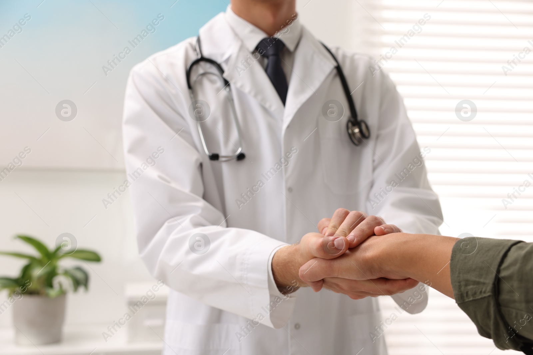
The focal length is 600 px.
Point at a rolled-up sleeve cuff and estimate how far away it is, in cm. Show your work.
Pixel: (482, 285)
Edge pixels: (471, 237), (499, 347)
Size in pixels = sqrt((499 - 471)**2 + (347 - 237)**2) = 114 px
True size ~ 13.5 cm
Depth = focal length * true size / size in pixels = 600 * 13.5 / 114 = 71.1 cm
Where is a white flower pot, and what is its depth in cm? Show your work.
Pixel: (38, 319)
Edge pixels: (15, 335), (65, 301)
Size in pixels = sqrt((65 - 15)**2 + (335 - 301)**2) = 60 px
True size ~ 14.2 cm
Depth = focal length * true size / size in pixels = 600 * 14.2 / 60 = 142.0 cm
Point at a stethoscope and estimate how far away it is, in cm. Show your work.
Pixel: (199, 110)
Edge pixels: (191, 99), (365, 122)
Size in pixels = sqrt((365 - 191)**2 + (122 - 99)**2) = 176 px
True size ~ 33.0 cm
Depth = focal length * true size / size in pixels = 600 * 33.0 / 176 = 112.5 cm
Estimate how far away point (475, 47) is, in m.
1.62
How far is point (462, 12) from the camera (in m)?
1.63
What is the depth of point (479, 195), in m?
1.60
